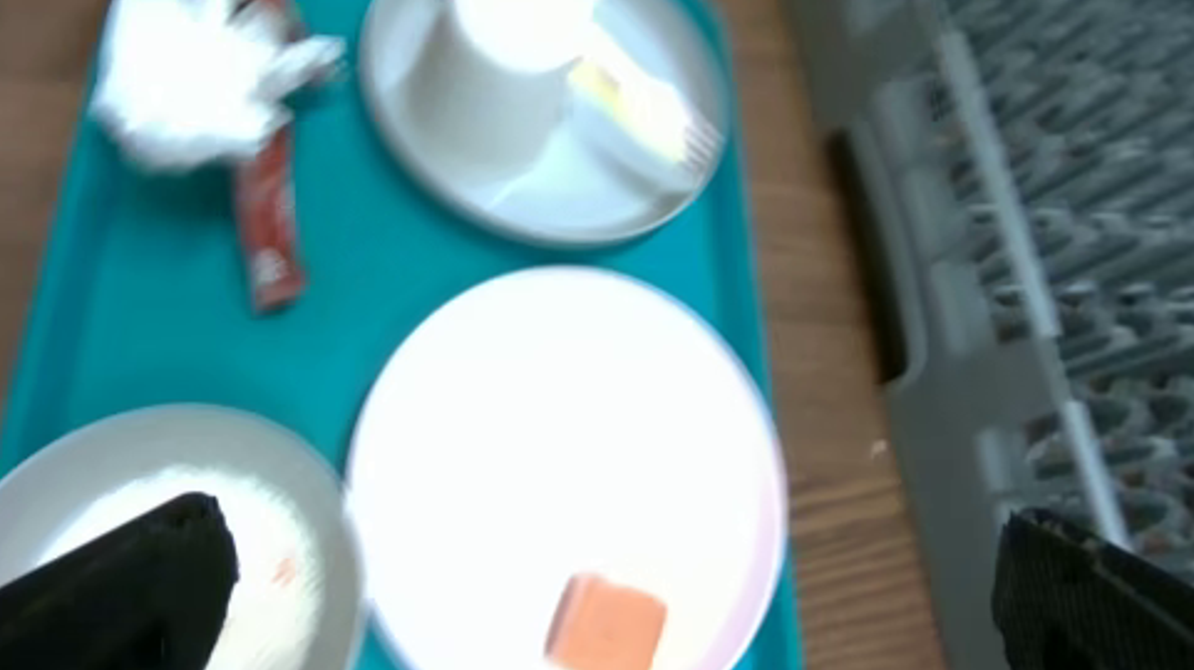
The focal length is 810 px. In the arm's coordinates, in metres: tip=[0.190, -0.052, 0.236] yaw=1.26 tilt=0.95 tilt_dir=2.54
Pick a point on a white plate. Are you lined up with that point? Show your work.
White plate: at (567, 447)
Going straight down, the gripper lands at: (372, 599)
Error right in the image ≈ 0.076 m
Error up in the image ≈ 0.063 m
Image right, in the arm's axes = (cos(yaw), sin(yaw)) = (cos(1.26), sin(1.26)) = (0.306, 0.952)
Image up, in the arm's axes = (-sin(yaw), cos(yaw)) = (-0.952, 0.306)
Move = error right × image right + error up × image up = 0.076 × (0.306, 0.952) + 0.063 × (-0.952, 0.306) = (-0.037, 0.092) m
New position = tip + move = (0.190, -0.052) + (-0.037, 0.092) = (0.153, 0.040) m
Distance to move = √((-0.037)² + 0.092²) = 0.099 m
Lined up (within 0.02 m)? 0.099 ≥ 0.02, so no
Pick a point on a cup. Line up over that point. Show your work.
Cup: at (505, 40)
Going straight down, the gripper lands at: (372, 599)
Error right in the image ≈ 0.015 m
Error up in the image ≈ 0.200 m
Image right, in the arm's axes = (cos(yaw), sin(yaw)) = (cos(1.26), sin(1.26)) = (0.306, 0.952)
Image up, in the arm's axes = (-sin(yaw), cos(yaw)) = (-0.952, 0.306)
Move = error right × image right + error up × image up = 0.015 × (0.306, 0.952) + 0.200 × (-0.952, 0.306) = (-0.186, 0.075) m
New position = tip + move = (0.190, -0.052) + (-0.186, 0.075) = (0.004, 0.023) m
Distance to move = √((-0.186)² + 0.075²) = 0.201 m
Lined up before moving (within 0.02 m)? 0.201 ≥ 0.02, so no
